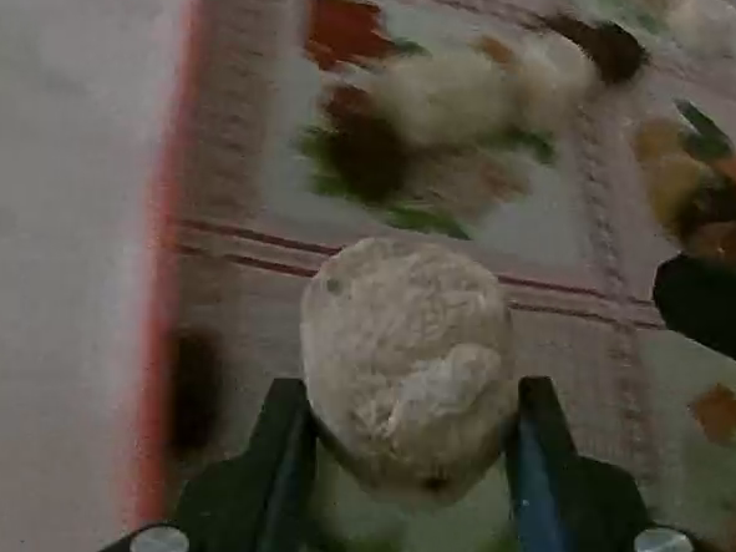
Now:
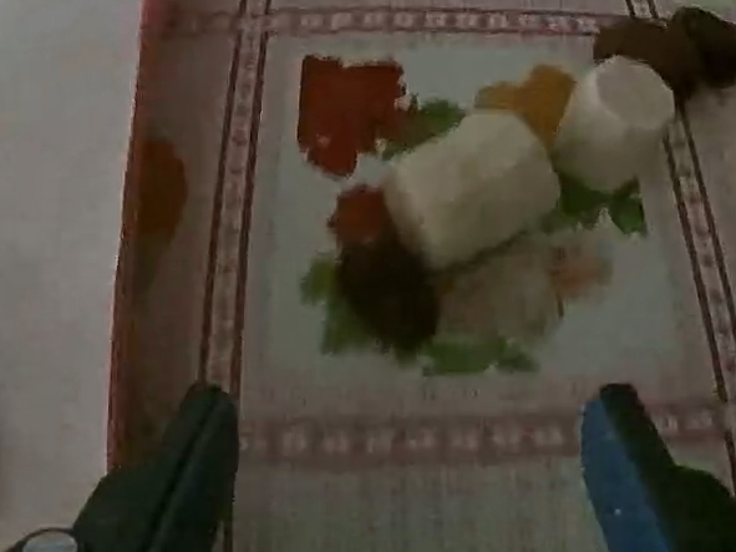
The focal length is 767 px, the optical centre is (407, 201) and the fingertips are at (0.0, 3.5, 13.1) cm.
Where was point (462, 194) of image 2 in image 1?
[440, 92]
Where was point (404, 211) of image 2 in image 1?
[387, 99]
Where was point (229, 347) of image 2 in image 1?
[235, 175]
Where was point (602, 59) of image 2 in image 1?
[548, 33]
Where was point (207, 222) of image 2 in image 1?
[220, 84]
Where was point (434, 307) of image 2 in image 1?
[397, 178]
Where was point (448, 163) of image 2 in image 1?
[432, 70]
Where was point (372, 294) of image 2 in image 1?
[349, 160]
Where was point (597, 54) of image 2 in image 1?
[541, 32]
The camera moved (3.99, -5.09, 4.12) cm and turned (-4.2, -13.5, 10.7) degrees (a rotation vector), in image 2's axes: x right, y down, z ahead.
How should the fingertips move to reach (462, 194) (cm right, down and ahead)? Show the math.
Match in image 1: (440, 92)
Lens distortion: small
Corrected for the turn = (440, 92) rotated by (4.2, 13.5, -10.7) degrees = (599, 7)
Shift in y = 7 - 194 = -187 px
Pixels from centre = 7 - 201 = -194 px
Depth = (focal length * move down - pixels from centre * move ahead) / shift = (767 * (-5.09) - (-194) * 4.12) / (-187) = (-3904.03 - (-799.28)) / (-187) = -3104.75 / (-187) = 16.6 cm
Right of the camera = (x - centre x) * depth / focal length = (462 - 407) * 16.6 / 767 = 1.2 cm
Down from the camera = (y - centre y) * depth / focal length = (194 - 201) * 16.6 / 767 = -0.2 cm
From the fingertips = (right, down, depth) - fingertips = (1.2, -0.2, 16.6) - (0.0, 3.5, 13.1) = (1.2, -3.7, 3.5) cm
Between the fingers? no
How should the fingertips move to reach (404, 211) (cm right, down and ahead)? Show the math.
Match in image 1: (387, 99)
Lens distortion: small
Corrected for the turn = (387, 99) rotated by (4.2, 13.5, -10.7) degrees = (545, 27)
Shift in y = 27 - 211 = -184 px
Pixels from centre = 27 - 201 = -174 px
Depth = (focal length * move down - pixels from centre * move ahead) / shift = (767 * (-5.09) - (-174) * 4.12) / (-184) = (-3904.03 - (-716.88)) / (-184) = -3187.15 / (-184) = 17.3 cm
Right of the camera = (x - centre x) * depth / focal length = (404 - 407) * 17.3 / 767 = -0.1 cm
Down from the camera = (y - centre y) * depth / focal length = (211 - 201) * 17.3 / 767 = 0.2 cm
From the fingertips = (right, down, depth) - fingertips = (-0.1, 0.2, 17.3) - (0.0, 3.5, 13.1) = (-0.1, -3.3, 4.2) cm
Between the fingers? no
